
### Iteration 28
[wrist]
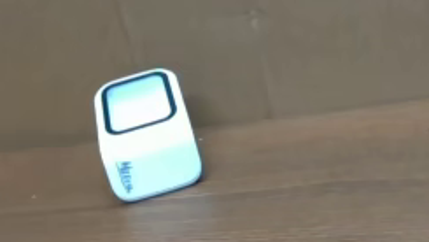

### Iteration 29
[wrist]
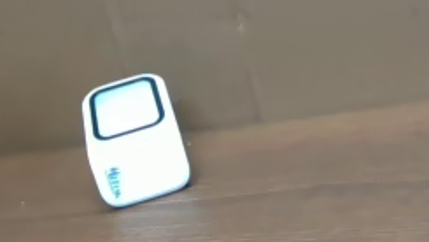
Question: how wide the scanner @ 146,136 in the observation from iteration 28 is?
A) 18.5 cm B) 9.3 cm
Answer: B) 9.3 cm

